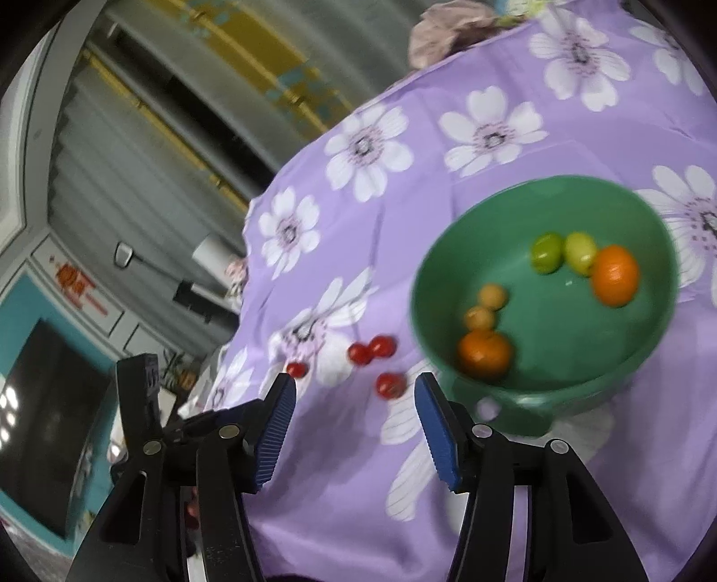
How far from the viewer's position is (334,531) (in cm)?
17.9

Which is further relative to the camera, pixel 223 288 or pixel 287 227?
pixel 223 288

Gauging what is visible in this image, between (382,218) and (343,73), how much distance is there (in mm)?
762

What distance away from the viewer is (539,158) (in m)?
0.32

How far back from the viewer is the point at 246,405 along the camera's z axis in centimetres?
27.5

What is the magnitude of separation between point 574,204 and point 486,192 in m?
0.20

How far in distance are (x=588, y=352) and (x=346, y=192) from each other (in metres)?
0.62

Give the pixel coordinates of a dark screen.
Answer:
(45,411)

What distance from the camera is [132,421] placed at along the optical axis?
0.471 ft

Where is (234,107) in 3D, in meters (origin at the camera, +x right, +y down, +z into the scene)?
(-0.515, -0.836, 0.847)

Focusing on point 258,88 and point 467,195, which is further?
point 258,88

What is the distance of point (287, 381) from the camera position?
106 mm

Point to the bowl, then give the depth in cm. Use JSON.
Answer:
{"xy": [551, 384], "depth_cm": 16.2}

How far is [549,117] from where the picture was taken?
36.0 cm

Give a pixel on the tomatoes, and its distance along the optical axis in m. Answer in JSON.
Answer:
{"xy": [384, 346], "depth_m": 0.293}

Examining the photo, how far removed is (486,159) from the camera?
1.397 feet

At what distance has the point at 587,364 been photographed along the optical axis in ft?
0.48

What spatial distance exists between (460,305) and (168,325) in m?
2.58

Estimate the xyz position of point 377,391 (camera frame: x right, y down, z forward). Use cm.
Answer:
(2.0, 8.1, 25.7)

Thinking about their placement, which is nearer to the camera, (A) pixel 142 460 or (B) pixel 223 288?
(A) pixel 142 460
